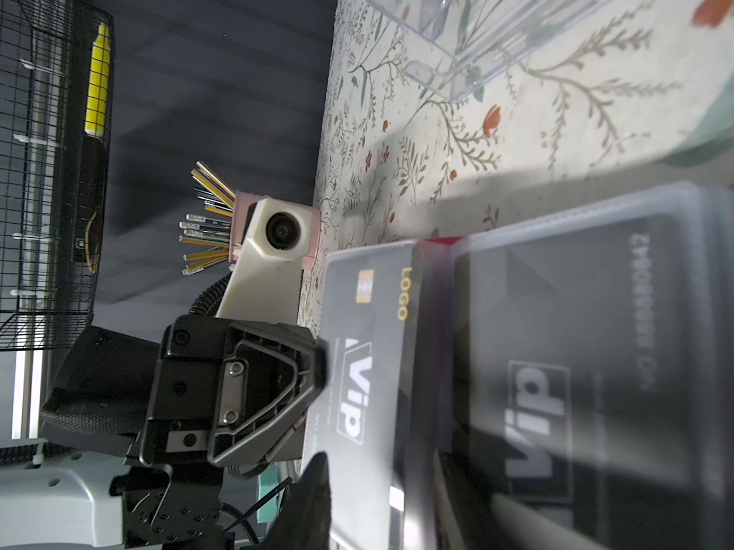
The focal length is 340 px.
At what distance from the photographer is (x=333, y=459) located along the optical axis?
0.115 meters

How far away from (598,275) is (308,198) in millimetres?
600

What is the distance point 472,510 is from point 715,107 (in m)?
0.098

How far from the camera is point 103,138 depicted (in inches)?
16.66

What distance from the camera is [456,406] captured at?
9.1 cm

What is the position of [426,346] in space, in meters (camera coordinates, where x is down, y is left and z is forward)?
(0.019, -0.017, 0.097)

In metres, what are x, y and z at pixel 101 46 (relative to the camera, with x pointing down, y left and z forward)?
(-0.242, 0.301, 0.409)

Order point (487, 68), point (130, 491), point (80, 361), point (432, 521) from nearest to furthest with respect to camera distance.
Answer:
point (432, 521), point (487, 68), point (80, 361), point (130, 491)

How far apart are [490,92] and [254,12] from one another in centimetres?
60.3

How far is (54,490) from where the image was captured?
9.24 inches

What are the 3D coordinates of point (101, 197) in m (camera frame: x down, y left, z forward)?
(-0.089, 0.324, 0.439)

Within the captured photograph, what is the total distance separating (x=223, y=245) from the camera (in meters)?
0.454

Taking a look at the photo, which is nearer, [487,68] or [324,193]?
[487,68]

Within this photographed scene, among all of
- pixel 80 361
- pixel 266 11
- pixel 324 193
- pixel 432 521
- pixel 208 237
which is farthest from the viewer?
pixel 266 11

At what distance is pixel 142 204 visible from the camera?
22.40 inches

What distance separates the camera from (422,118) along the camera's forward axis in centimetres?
21.3

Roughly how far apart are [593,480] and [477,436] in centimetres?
2.8

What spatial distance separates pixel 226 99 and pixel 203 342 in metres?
0.542

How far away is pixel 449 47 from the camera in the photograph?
0.188m

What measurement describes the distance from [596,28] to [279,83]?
59.7cm

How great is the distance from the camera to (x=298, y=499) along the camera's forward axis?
7.5 centimetres

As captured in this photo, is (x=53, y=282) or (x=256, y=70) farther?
(x=256, y=70)

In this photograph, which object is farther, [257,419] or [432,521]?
[257,419]
